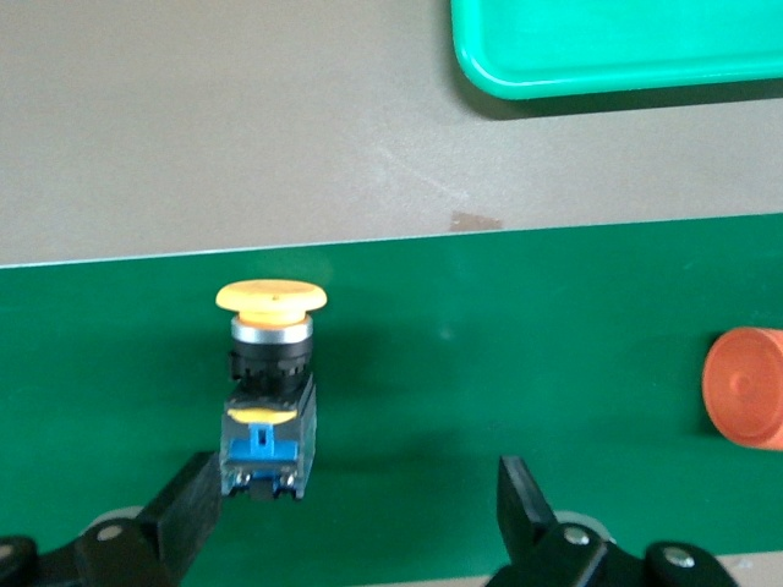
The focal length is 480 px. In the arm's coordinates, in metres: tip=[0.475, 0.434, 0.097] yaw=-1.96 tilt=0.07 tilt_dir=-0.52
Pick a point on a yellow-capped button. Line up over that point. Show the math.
Yellow-capped button: at (264, 302)
Going straight down, the gripper lands at: (367, 434)
Error right in the picture ≈ -0.032 m
Error up in the picture ≈ 0.058 m
Picture right, in the arm's axes = (cos(yaw), sin(yaw)) = (cos(-1.96), sin(-1.96)) = (-0.379, -0.925)
Picture up, in the arm's axes = (-sin(yaw), cos(yaw)) = (0.925, -0.379)
Move = error right · picture right + error up · picture up = -0.032 · (-0.379, -0.925) + 0.058 · (0.925, -0.379) = (0.066, 0.008) m
Goal = tip + move = (0.475, 0.434) + (0.066, 0.008) = (0.541, 0.442) m
Distance to move = √(0.066² + 0.008²) = 0.066 m
Lined up before moving (within 0.02 m)? 0.066 ≥ 0.02, so no
